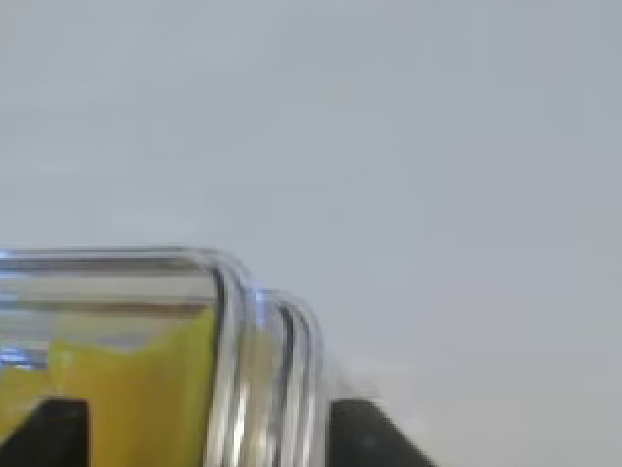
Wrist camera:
[INFO] the surface at column 113, row 442 depth estimate: 7 in
[INFO] the surface at column 500, row 8 distance from lens: 9 in
[INFO] the surface at column 611, row 450 distance to camera: 7 in
[INFO] lens-to-surface at column 441, row 170 distance: 8 in
[INFO] less depth (the surface at column 384, row 454 vs the surface at column 371, row 229): The surface at column 384, row 454
[INFO] the surface at column 337, row 198 depth (from camera): 9 in
